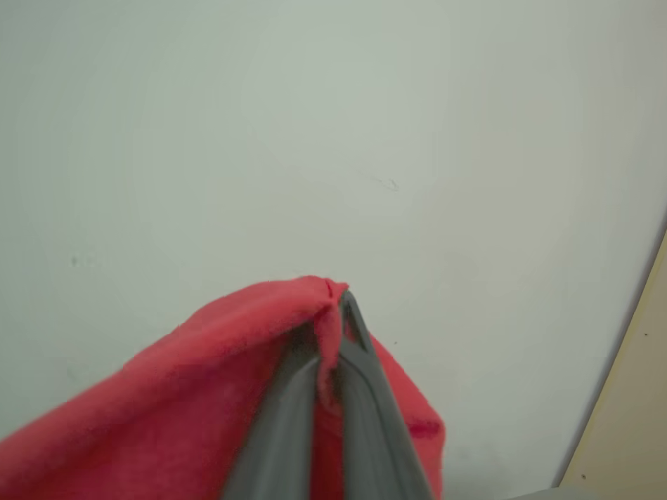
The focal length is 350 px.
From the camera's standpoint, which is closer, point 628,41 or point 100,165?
point 100,165

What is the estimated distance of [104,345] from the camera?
1.513 ft

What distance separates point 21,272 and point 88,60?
0.892 feet

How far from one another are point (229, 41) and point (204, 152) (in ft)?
0.475

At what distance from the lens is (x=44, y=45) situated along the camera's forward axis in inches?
15.54

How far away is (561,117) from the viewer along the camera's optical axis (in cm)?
60.2

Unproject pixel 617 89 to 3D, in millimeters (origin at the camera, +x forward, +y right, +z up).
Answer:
(624, 523, 297)

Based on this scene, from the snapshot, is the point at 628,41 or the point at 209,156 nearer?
the point at 209,156

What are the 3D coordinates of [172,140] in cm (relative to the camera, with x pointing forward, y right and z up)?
(45.5, -21.0, 14.2)

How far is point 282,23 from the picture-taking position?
47.4 cm

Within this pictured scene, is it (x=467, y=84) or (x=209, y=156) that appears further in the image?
(x=467, y=84)

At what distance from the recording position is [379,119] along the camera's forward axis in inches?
20.37

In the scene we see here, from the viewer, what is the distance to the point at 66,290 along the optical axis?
437 mm

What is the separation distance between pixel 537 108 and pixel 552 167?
0.110m

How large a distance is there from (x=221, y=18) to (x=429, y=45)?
0.290m

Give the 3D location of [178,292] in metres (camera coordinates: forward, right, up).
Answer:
(0.484, -0.220, -0.060)

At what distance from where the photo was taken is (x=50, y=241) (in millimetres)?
425

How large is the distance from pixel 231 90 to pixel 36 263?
1.094 ft

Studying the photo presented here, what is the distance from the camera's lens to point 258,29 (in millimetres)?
467

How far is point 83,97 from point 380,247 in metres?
0.440

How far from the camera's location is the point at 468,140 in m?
0.565
